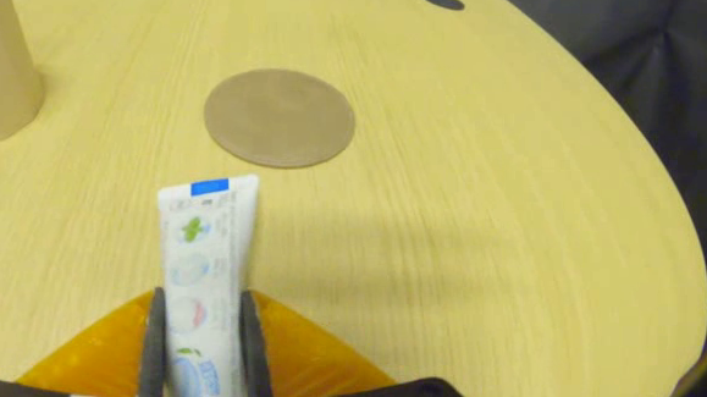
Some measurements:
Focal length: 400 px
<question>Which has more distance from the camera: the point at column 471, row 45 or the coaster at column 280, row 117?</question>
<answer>the point at column 471, row 45</answer>
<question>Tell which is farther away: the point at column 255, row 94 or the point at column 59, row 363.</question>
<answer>the point at column 255, row 94</answer>
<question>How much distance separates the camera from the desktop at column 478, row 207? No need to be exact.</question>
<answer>~219 millimetres</answer>
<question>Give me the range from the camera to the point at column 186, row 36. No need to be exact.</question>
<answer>~267 millimetres</answer>
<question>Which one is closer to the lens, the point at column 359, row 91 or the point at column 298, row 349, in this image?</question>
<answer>the point at column 298, row 349</answer>
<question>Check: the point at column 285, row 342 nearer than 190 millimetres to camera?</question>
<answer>yes</answer>
